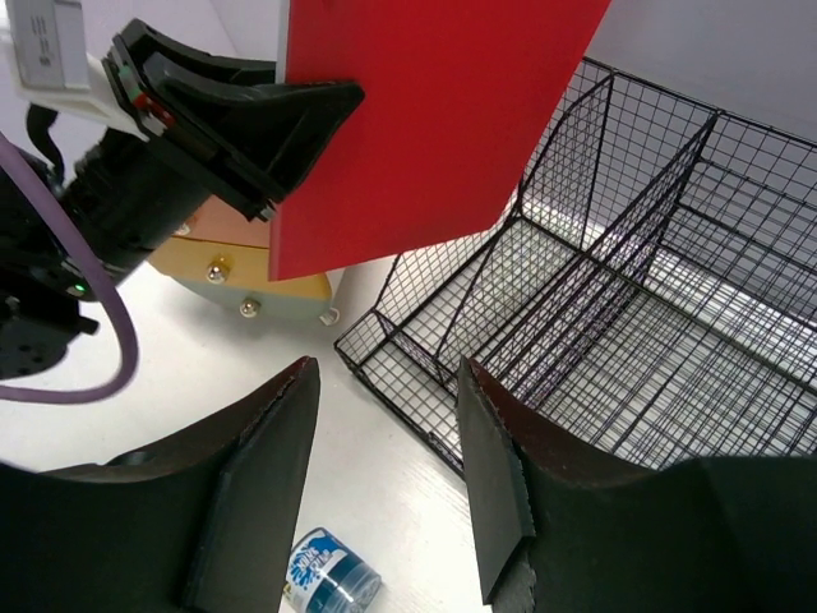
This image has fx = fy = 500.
Prompt: How far forward, along the gripper's axis, is the blue labelled jar @ 329,580 from the tips of the jaws? A rough figure will do. Reply in plain English.
Response: 10 millimeters or so.

Prompt: How far ahead, along the approach direction, is the thin red cover @ 464,79 from the gripper fingers? A rough figure will do. Reply in plain English.
Response: Estimated 258 millimeters.

Prompt: teleop check: sideways distance from claw to the blue labelled jar @ 329,580? A rough figure will do. Reply in plain English.
Response: 61 millimeters left, more or less.

Prompt: how much left or right till im lined up with the thin red cover @ 464,79
A rough figure will do. Reply in plain English.
Response: It comes to 42 millimeters right.

